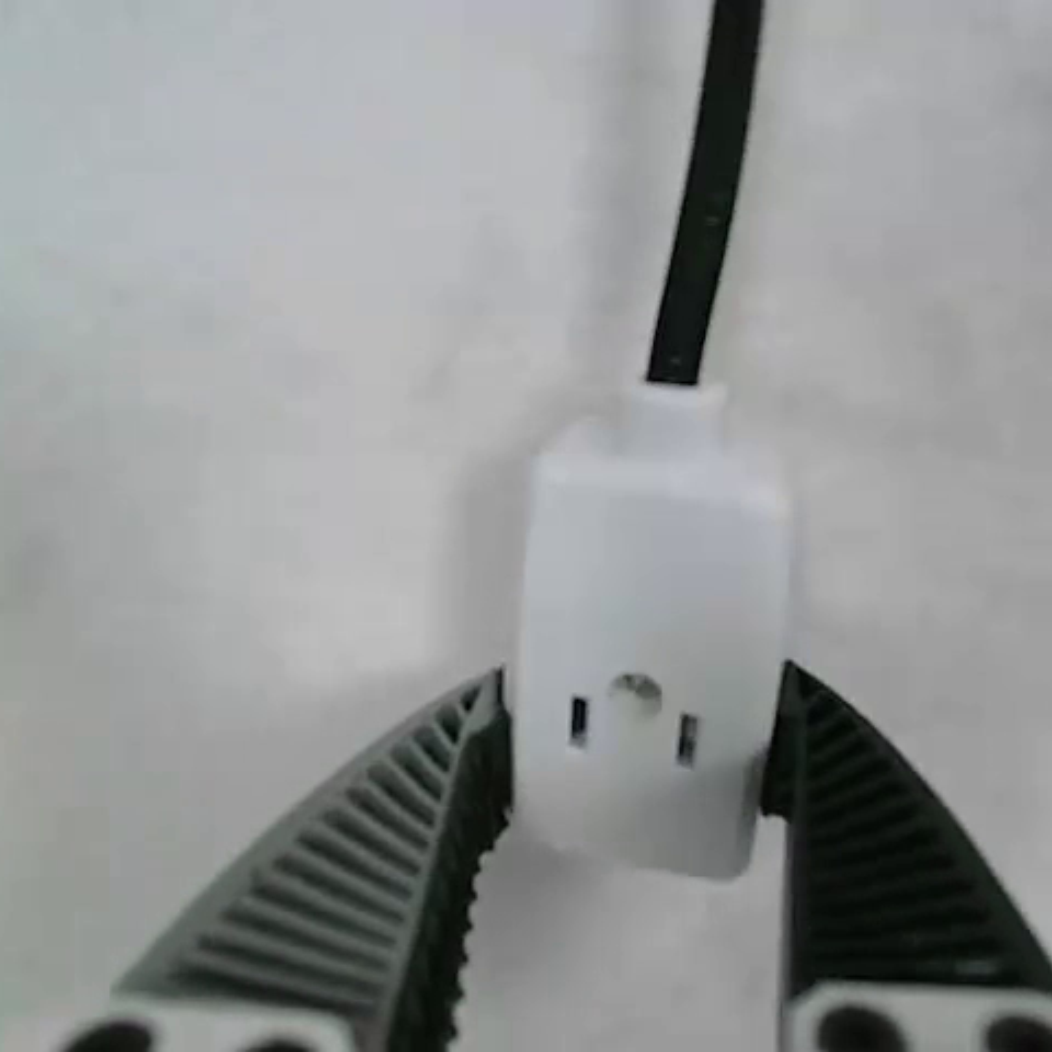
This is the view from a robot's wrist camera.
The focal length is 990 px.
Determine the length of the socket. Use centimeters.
5.6
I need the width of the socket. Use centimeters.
2.9
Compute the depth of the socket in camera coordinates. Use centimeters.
10.9
